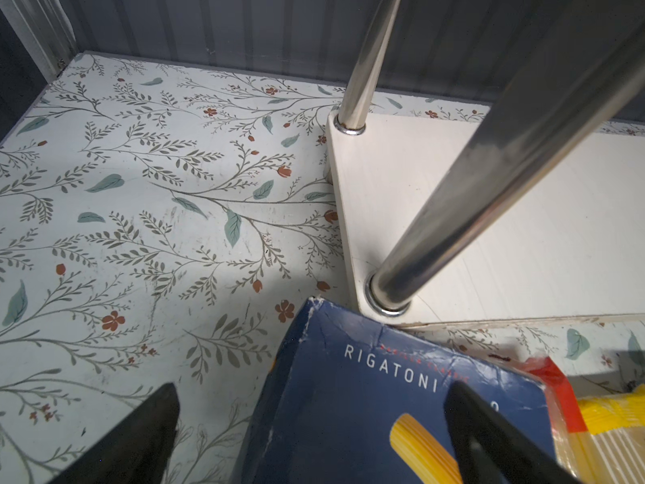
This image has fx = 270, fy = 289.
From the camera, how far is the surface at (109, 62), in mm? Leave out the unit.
351
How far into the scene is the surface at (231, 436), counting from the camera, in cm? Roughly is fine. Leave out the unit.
18
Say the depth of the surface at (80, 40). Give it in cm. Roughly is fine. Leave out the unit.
38
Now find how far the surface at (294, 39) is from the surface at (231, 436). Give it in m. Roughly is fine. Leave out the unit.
0.46
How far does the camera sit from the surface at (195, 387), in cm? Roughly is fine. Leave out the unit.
19
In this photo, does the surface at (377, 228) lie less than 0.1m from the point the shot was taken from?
No.
